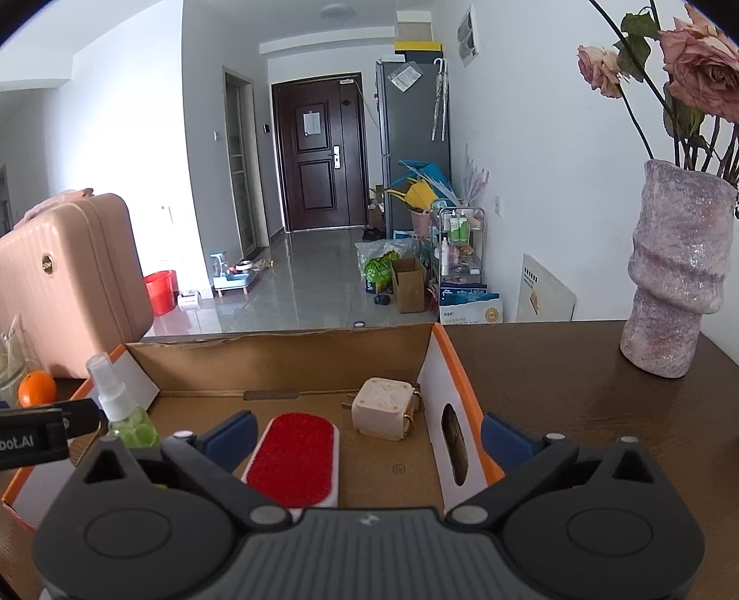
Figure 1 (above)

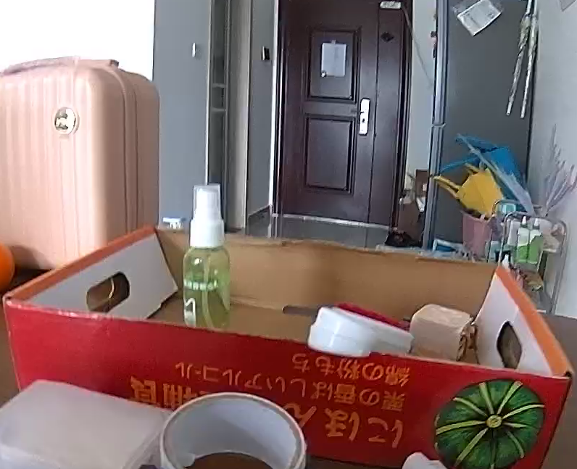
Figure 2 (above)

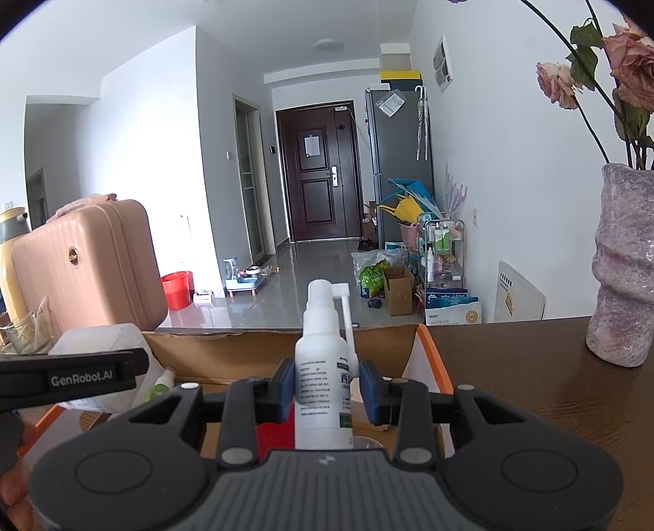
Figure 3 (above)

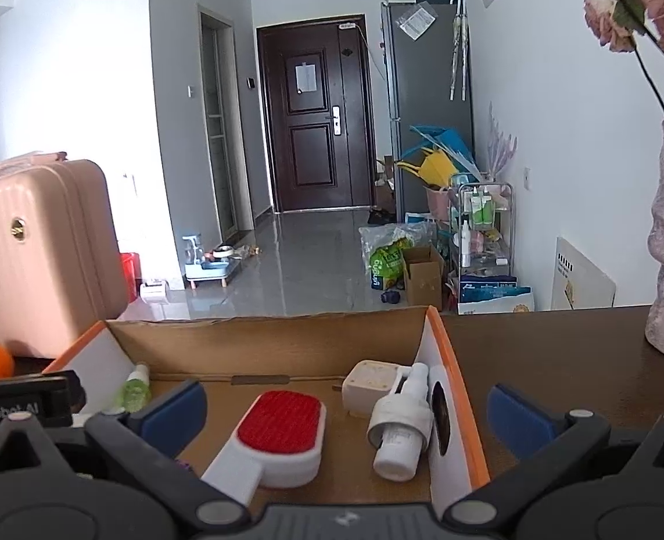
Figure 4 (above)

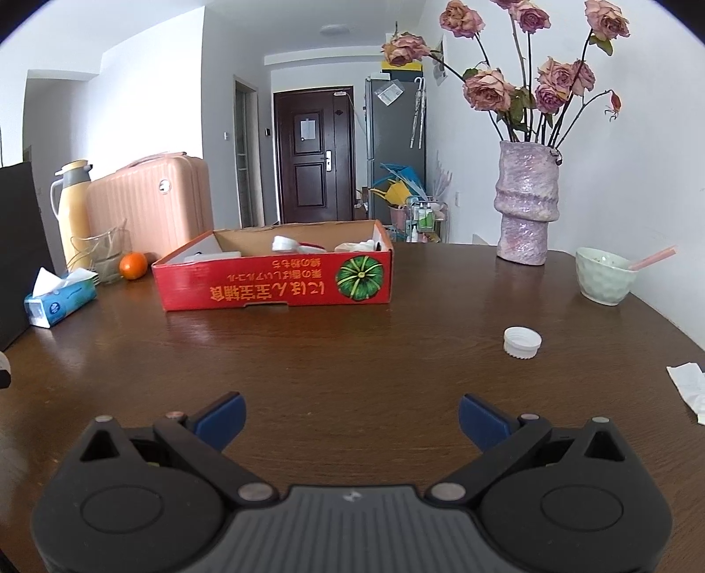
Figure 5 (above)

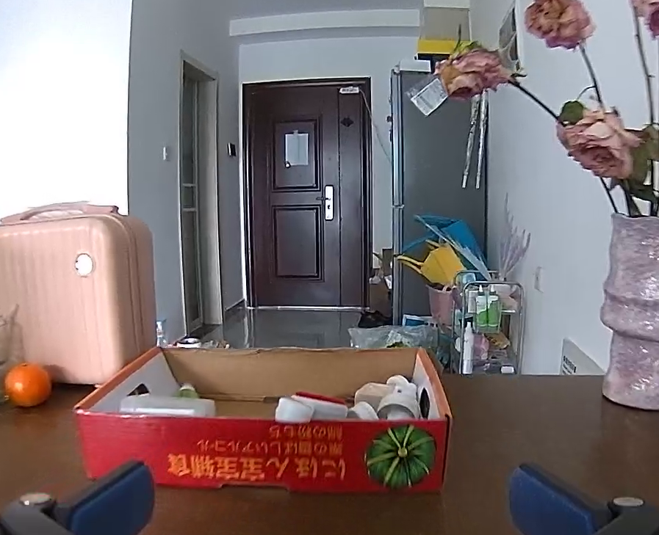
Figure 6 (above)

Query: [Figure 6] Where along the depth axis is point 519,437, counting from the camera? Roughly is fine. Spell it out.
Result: fifty-four centimetres
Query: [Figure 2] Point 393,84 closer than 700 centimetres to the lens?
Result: yes
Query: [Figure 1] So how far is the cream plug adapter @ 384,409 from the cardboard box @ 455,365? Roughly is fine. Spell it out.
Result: six centimetres
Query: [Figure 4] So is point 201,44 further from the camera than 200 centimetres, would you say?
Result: yes
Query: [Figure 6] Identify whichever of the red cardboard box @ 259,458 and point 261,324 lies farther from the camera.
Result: point 261,324
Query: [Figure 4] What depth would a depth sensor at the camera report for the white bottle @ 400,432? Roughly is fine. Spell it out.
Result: twenty-seven centimetres
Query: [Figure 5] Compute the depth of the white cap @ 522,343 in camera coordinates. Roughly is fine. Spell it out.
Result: thirty centimetres
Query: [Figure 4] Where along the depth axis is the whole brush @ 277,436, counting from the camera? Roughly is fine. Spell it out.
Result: twenty-four centimetres
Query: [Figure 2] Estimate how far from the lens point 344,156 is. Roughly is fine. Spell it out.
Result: four hundred seventy-nine centimetres
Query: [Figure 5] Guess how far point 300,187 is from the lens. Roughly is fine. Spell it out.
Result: four hundred sixty centimetres
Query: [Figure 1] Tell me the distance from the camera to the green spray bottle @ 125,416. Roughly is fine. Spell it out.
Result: seventeen centimetres
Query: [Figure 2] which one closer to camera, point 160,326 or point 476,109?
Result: point 160,326
